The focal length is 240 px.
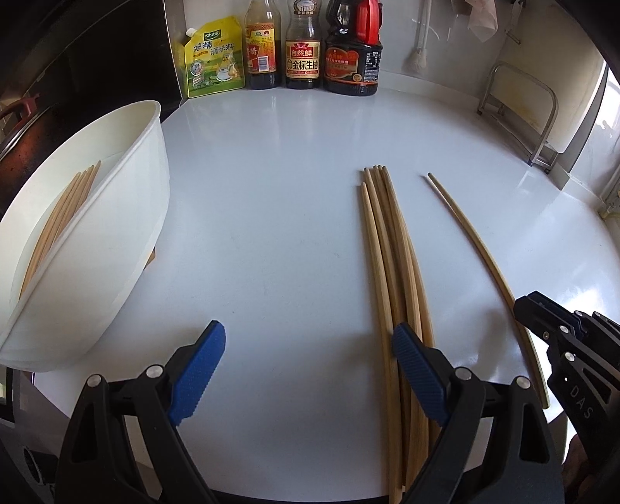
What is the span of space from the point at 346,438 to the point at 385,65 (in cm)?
57.2

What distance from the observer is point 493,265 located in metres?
0.148

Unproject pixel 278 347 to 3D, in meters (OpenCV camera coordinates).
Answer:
(-0.017, 0.047, 0.122)

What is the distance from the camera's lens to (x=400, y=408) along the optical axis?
10.0 cm

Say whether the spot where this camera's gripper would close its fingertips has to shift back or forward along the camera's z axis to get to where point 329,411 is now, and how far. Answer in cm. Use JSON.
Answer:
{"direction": "back", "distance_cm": 2.7}

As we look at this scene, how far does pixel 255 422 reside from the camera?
0.099 m

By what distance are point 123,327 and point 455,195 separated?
300mm

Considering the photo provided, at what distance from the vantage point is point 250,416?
0.329 feet

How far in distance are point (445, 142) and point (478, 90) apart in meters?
0.330

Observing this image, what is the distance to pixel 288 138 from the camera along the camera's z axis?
0.782ft

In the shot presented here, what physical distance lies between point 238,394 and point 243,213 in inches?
5.01

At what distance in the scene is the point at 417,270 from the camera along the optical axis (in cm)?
14.3

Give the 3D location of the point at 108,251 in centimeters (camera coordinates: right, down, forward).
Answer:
(-10.7, -0.4, 9.2)

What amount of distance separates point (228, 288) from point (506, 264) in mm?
221

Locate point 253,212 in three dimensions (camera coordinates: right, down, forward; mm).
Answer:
(-43, -36, 175)

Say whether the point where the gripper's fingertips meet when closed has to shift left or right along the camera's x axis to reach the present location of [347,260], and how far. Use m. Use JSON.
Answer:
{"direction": "right", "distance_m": 0.025}

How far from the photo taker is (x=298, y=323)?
13.0 centimetres

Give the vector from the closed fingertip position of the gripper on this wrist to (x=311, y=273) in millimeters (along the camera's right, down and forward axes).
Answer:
(2, -27, 17)

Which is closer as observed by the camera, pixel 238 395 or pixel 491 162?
pixel 238 395

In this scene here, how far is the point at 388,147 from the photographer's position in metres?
0.234

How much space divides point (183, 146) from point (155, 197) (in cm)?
15.5

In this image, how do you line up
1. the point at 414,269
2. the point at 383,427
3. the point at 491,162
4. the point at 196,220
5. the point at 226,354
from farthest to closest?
the point at 491,162
the point at 196,220
the point at 414,269
the point at 226,354
the point at 383,427

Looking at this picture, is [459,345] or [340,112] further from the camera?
[340,112]

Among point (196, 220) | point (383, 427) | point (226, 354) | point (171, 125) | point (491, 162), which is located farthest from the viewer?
point (171, 125)

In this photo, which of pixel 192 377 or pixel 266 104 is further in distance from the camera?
pixel 266 104

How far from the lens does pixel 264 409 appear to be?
0.338 ft

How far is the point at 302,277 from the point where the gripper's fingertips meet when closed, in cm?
2.9
